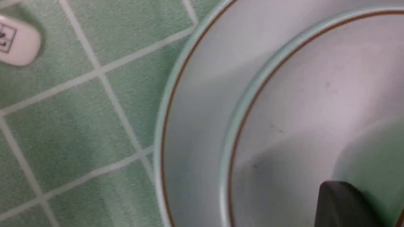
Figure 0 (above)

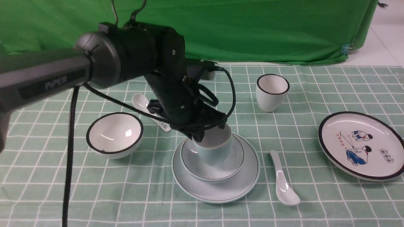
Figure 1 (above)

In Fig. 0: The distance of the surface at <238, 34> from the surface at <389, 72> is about 7.1 centimetres.
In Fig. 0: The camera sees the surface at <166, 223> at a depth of 17.2 centimetres.
